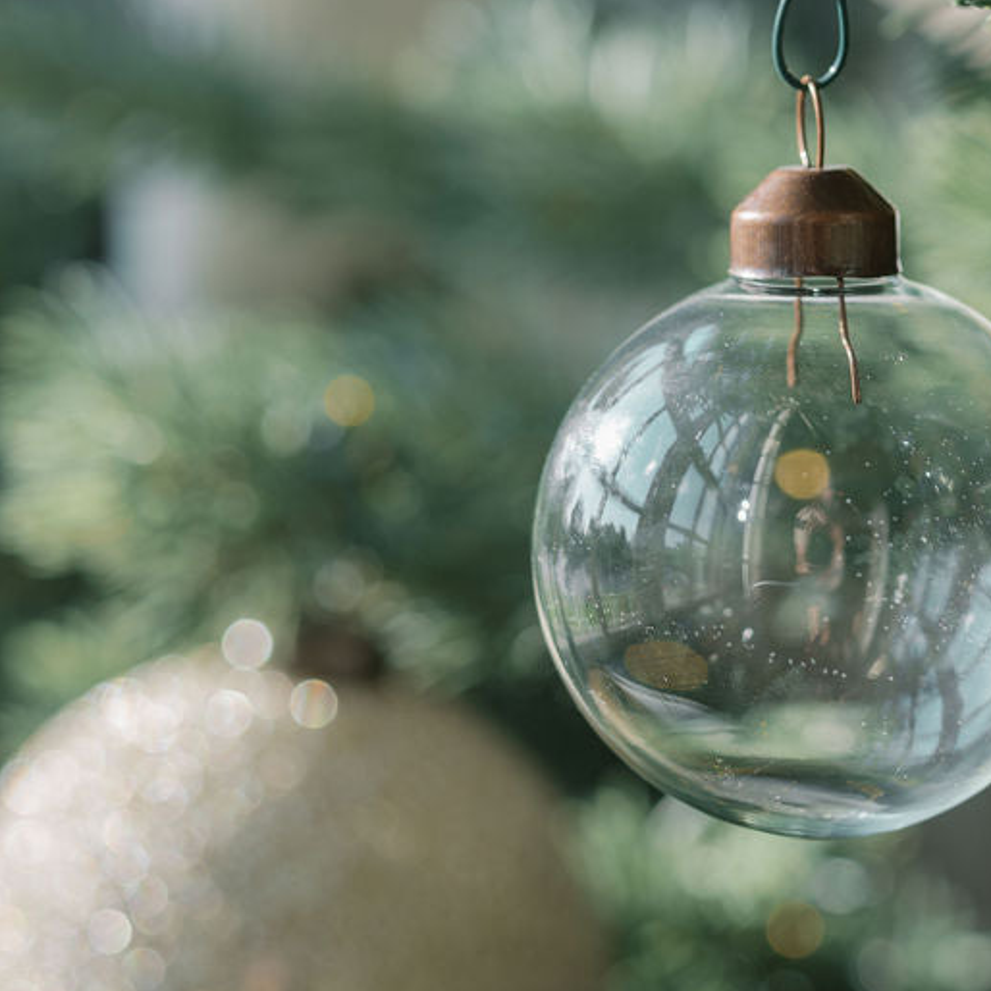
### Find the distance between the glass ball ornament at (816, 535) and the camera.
0.323 meters

